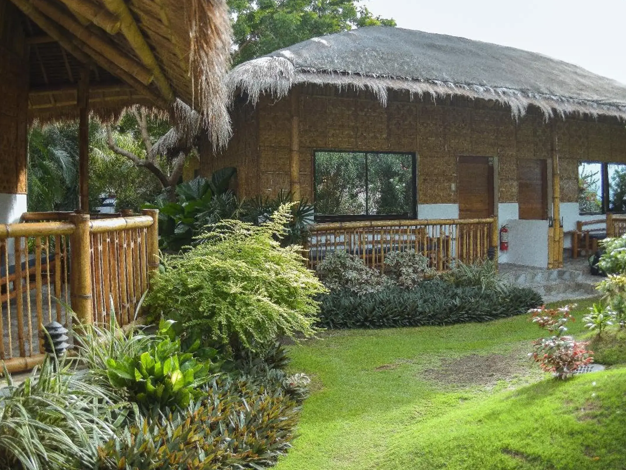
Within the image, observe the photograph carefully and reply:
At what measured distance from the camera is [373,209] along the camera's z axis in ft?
34.6

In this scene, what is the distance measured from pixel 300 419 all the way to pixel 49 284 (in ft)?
6.82

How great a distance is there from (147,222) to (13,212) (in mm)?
2475

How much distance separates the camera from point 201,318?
484cm

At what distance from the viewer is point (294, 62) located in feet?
28.0

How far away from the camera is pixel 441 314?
7.68 m

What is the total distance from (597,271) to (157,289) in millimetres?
7959

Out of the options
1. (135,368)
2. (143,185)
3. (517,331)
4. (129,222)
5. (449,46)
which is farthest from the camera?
(143,185)

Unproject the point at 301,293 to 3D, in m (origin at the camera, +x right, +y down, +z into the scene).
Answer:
(-0.10, 0.52, 5.33)

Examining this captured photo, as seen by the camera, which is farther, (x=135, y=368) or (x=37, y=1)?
(x=37, y=1)

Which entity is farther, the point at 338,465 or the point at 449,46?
the point at 449,46

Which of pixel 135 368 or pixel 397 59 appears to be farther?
pixel 397 59

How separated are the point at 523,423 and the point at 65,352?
9.26 feet

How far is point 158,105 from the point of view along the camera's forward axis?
25.9 feet

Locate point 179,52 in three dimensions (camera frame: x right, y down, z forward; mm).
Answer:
(-1092, -1490, 4804)

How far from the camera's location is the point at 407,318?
24.8 feet

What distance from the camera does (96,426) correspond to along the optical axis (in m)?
3.30

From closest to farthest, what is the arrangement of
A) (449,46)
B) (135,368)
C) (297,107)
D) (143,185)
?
(135,368) < (297,107) < (449,46) < (143,185)

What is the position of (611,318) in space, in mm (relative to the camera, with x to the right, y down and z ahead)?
(2121, 594, 4227)

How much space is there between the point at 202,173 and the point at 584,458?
35.9 ft

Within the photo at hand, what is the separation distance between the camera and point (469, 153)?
11.1m

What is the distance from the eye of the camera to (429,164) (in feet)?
35.5

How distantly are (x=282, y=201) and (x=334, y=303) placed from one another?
1999 mm
